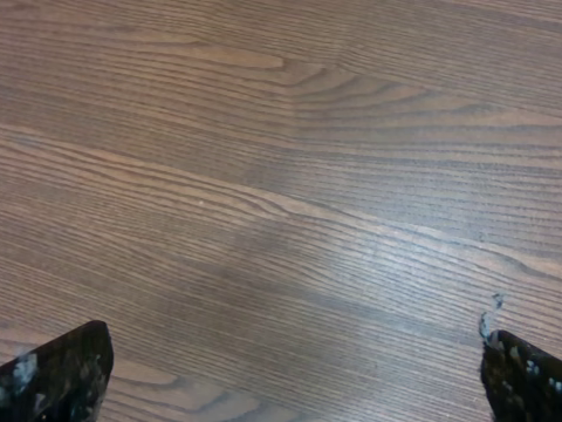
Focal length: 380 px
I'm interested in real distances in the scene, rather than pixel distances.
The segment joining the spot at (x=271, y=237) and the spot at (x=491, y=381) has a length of 23.7 centimetres.
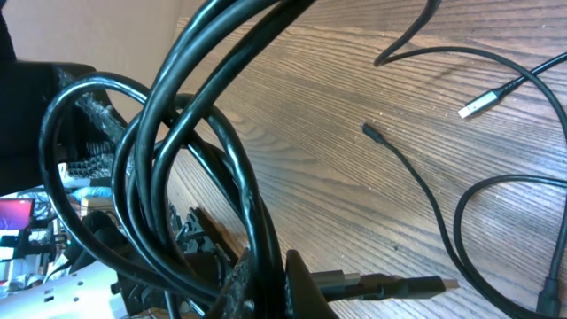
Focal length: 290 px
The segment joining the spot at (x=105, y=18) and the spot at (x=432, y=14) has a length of 76.0 centimetres.
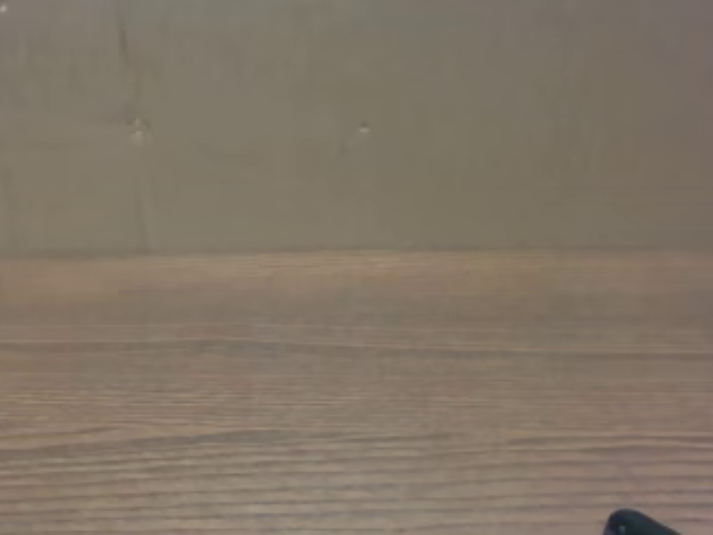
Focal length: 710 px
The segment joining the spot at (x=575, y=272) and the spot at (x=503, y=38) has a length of 19.2 centimetres.
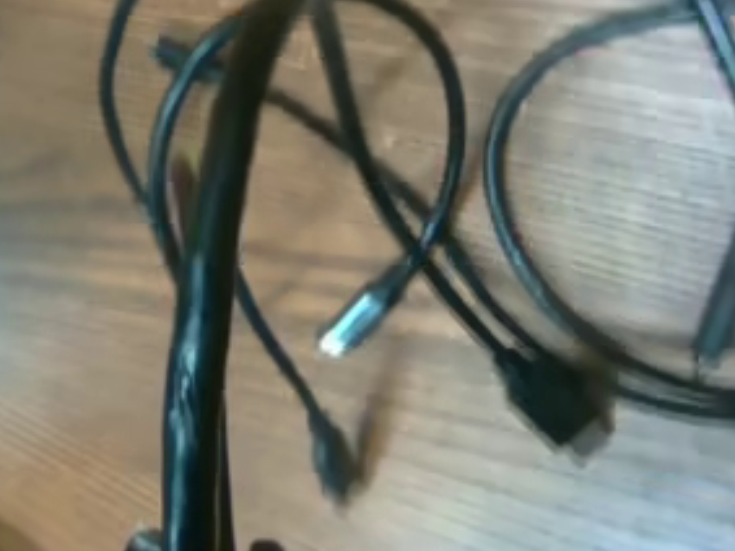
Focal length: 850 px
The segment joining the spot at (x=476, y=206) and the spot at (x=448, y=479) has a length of 8.7 centimetres.
